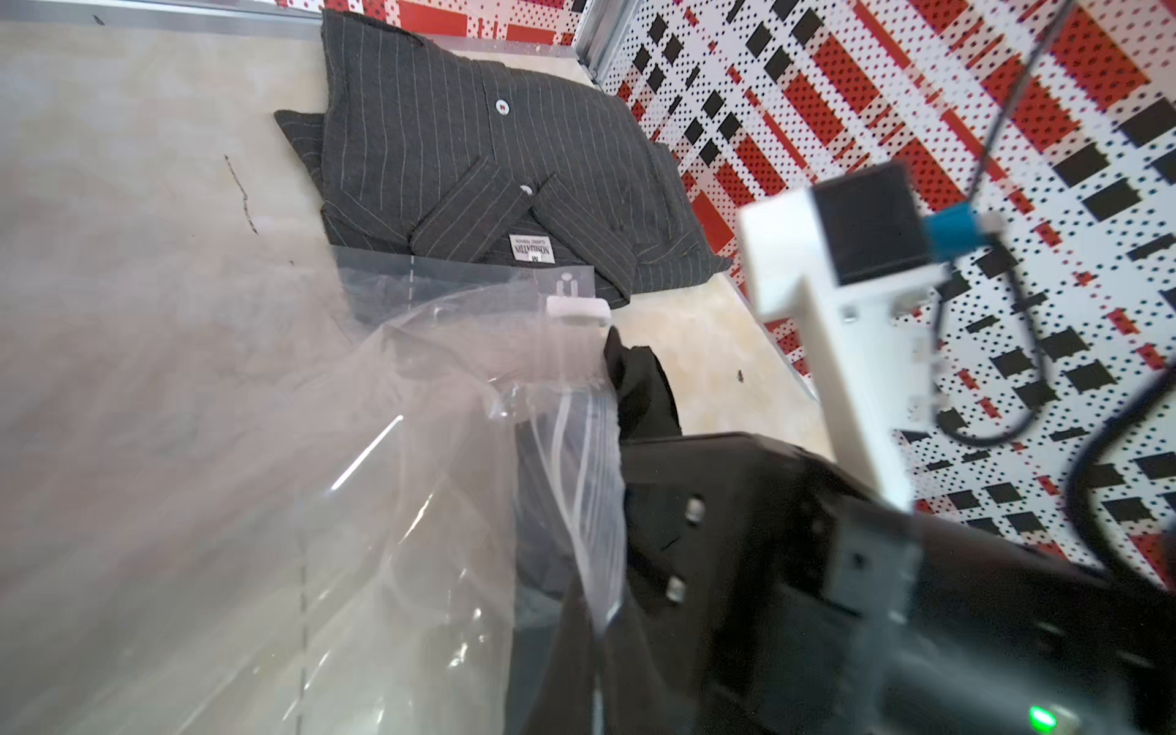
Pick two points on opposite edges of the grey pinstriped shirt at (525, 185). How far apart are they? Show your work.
Physical span ≈ 33.3 cm
Edges: (284, 110), (706, 242)
Span in the image = √((706 − 284)² + (242 − 110)²) = 442 px
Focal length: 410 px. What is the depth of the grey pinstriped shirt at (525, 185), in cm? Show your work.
Distance = focal length × physical span ÷ span in the image = 410 × 33.3 ÷ 442 = 30.9 cm
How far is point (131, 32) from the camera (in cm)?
24.6
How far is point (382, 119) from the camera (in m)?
0.28
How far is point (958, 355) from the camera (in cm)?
38.4
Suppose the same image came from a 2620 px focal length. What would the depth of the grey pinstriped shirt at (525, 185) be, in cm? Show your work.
Distance = focal length × physical span ÷ span in the image = 2620 × 33.3 ÷ 442 = 197.4 cm
